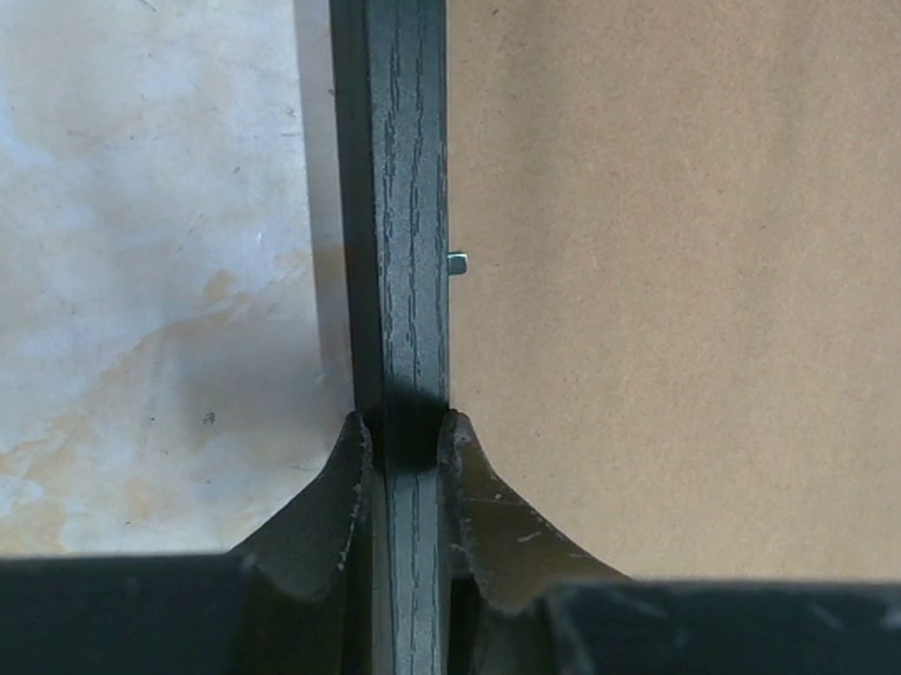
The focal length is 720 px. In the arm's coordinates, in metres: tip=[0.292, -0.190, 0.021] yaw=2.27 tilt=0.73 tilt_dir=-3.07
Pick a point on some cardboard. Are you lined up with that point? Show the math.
Cardboard: at (780, 127)
Spot straight below the gripper: (412, 432)
Offset right in the image ≈ 0.107 m
Offset up in the image ≈ 0.060 m
Image right, in the arm's axes = (cos(yaw), sin(yaw)) = (cos(2.27), sin(2.27)) = (-0.644, 0.765)
Image up, in the arm's axes = (-sin(yaw), cos(yaw)) = (-0.765, -0.644)
Move = offset right * image right + offset up * image up = 0.107 * (-0.644, 0.765) + 0.060 * (-0.765, -0.644) = (-0.115, 0.043) m
Target = tip + move = (0.292, -0.190) + (-0.115, 0.043) = (0.177, -0.147) m
Length of the move = sqrt((-0.115)^2 + 0.043^2) = 0.123 m
Lined up (within 0.02 m)? 0.123 >= 0.02, so no
